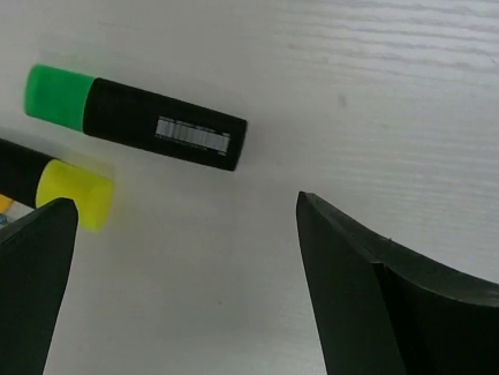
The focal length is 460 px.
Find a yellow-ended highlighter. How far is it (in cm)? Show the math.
Position in the image: (16, 171)
Endpoints: (8, 195), (26, 148)
Size in the image = √((26 − 8)² + (195 − 148)²) = 50 px
Actual size ≈ 2.6 cm
Depth = focal length × actual size / size in the image = 460 × 2.6 / 50 = 23.9 cm
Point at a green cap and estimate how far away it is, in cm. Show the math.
Position in the image: (57, 94)
Endpoints: (51, 121), (63, 71)
Size in the image = √((63 − 51)² + (121 − 71)²) = 51 px
Actual size ≈ 2.4 cm
Depth = focal length × actual size / size in the image = 460 × 2.4 / 51 = 21.6 cm
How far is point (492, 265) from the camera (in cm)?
19.3
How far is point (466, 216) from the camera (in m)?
0.19
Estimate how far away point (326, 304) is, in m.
0.12
